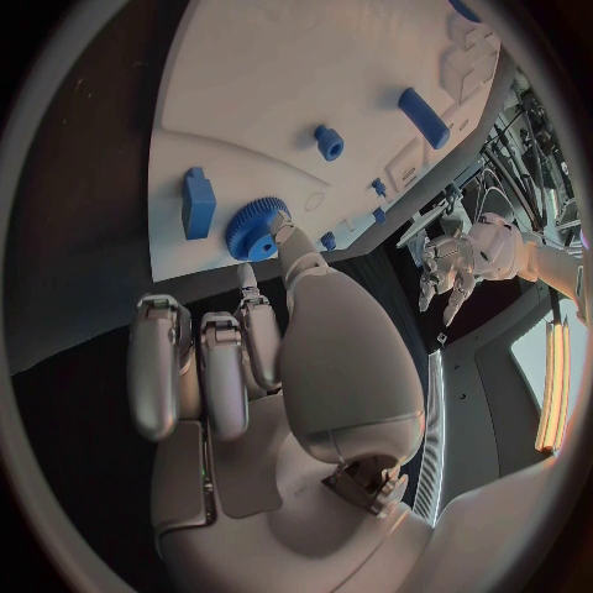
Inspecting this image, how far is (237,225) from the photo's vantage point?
114mm

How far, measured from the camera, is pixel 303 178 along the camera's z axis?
0.397 ft

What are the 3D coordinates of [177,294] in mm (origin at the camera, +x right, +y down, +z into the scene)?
(-129, -2, 162)

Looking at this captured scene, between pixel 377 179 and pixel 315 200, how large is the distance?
3.81 inches

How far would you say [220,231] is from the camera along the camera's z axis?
12.1cm

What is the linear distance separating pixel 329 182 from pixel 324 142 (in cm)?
5.5

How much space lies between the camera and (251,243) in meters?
0.125

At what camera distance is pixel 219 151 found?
0.069 m

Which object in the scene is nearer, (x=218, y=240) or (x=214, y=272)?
(x=218, y=240)

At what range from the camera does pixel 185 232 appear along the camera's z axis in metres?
0.072

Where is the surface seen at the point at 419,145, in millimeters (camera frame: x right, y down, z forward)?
(152, -145, 132)

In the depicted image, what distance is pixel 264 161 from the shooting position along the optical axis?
90 mm

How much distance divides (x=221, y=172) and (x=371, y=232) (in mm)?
424

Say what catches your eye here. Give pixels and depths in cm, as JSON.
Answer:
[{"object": "gear", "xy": [256, 230], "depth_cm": 12.2}, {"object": "small blue block", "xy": [198, 201], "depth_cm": 6.2}]

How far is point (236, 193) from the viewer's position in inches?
3.93

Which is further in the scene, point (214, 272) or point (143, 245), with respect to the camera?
point (214, 272)

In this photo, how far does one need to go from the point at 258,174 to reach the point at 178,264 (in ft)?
0.297
